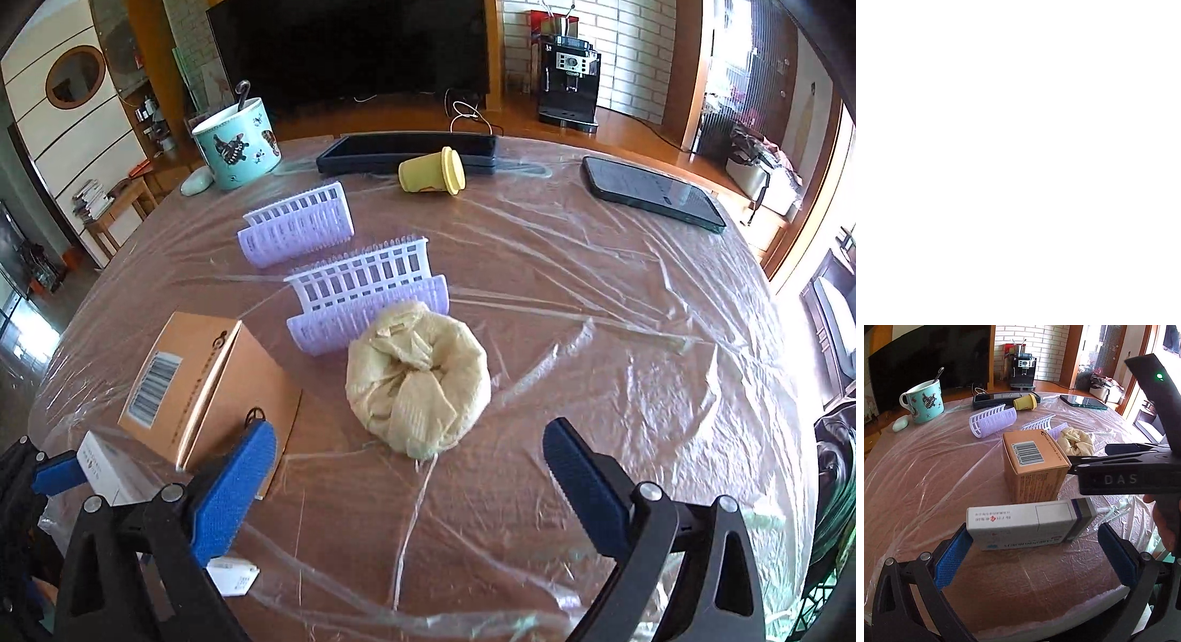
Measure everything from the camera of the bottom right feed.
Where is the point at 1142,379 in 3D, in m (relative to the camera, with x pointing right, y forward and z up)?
(0.081, 0.058, 0.074)

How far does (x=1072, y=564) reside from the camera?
0.12 meters

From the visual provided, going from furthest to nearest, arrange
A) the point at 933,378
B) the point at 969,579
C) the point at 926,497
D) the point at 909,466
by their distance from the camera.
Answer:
the point at 933,378 → the point at 909,466 → the point at 926,497 → the point at 969,579

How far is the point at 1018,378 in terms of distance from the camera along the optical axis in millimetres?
1077

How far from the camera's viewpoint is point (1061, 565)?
0.389 feet

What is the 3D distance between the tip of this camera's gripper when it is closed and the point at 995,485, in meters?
0.07

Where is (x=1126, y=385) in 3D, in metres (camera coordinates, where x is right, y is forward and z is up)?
(1.105, 1.081, 1.090)

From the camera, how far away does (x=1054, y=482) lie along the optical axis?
13.1 centimetres

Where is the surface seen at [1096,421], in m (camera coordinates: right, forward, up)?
(0.170, 0.295, 0.146)

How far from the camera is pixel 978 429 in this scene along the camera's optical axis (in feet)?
0.69

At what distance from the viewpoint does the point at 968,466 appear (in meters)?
0.19

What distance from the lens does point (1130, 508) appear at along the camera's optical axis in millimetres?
156

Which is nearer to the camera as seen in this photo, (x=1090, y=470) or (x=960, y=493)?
(x=1090, y=470)

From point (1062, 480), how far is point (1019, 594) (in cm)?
10.9

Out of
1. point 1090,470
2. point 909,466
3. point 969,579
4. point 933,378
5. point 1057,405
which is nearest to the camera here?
point 1090,470

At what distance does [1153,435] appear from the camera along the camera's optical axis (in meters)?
1.42

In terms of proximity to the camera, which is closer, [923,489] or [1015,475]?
[1015,475]

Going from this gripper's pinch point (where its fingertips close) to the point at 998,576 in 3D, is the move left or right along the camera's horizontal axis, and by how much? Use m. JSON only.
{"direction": "left", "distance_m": 0.033}

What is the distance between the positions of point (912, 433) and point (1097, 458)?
326 mm

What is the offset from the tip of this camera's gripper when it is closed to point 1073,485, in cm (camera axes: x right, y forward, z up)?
(5.1, 4.6, 3.3)

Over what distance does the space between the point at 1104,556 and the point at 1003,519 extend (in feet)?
0.36

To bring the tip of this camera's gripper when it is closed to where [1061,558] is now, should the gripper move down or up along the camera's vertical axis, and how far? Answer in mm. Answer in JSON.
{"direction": "down", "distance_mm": 34}

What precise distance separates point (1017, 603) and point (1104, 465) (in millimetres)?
126

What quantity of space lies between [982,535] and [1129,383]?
73.09 inches

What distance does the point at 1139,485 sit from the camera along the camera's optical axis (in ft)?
0.22

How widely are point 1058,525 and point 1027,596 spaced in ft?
0.23

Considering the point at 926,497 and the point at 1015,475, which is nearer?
the point at 1015,475
